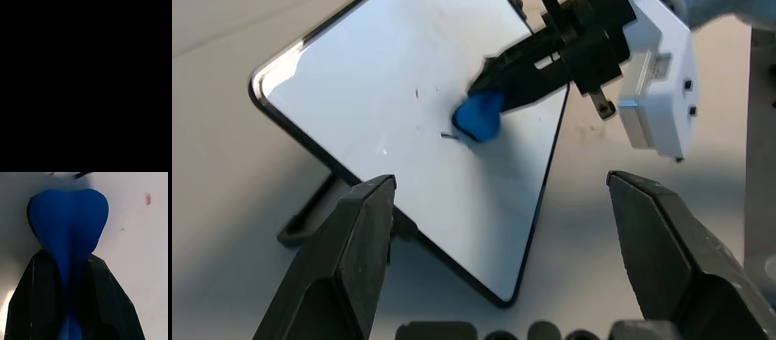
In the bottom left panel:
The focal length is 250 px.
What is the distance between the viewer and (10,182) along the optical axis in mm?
113

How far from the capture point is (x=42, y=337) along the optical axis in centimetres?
7.4

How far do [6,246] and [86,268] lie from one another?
1.79 inches

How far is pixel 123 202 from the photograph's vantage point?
13.8cm

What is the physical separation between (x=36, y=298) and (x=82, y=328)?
28 millimetres

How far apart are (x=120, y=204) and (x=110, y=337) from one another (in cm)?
7.6

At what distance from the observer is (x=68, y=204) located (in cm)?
10.7

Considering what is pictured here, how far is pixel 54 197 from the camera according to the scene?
0.105 metres

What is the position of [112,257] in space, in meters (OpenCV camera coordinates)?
(0.016, 0.001, 0.150)

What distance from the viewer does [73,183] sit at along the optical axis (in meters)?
0.125

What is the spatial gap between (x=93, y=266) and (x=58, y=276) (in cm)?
1.6

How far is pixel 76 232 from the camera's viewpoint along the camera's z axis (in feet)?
0.357

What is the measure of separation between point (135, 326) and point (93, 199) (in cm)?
5.5

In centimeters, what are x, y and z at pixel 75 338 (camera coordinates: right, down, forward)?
(-0.4, 3.7, 11.7)

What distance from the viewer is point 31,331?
0.076m

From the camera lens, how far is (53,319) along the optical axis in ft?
0.263

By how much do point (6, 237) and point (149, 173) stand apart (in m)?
0.081

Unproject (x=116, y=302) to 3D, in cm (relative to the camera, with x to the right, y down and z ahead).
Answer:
(1.1, 1.6, 8.9)
